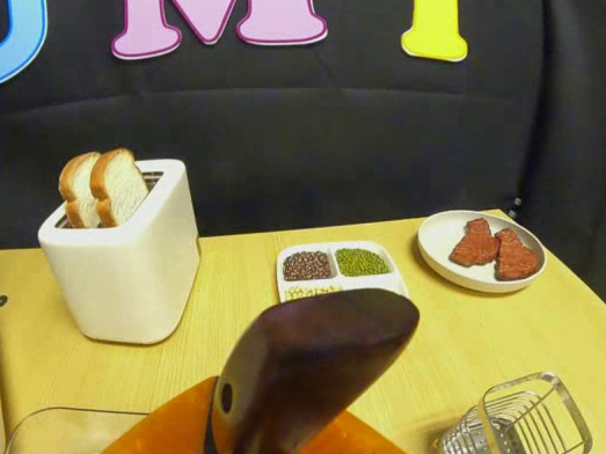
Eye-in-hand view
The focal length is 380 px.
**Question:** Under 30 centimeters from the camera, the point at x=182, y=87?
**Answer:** No

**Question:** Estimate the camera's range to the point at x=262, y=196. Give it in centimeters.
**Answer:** Depth: 67.4 centimeters.

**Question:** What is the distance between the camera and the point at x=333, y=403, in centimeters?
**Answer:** 6.3 centimeters.

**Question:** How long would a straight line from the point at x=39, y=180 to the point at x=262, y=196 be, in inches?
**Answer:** The distance is about 16.2 inches.

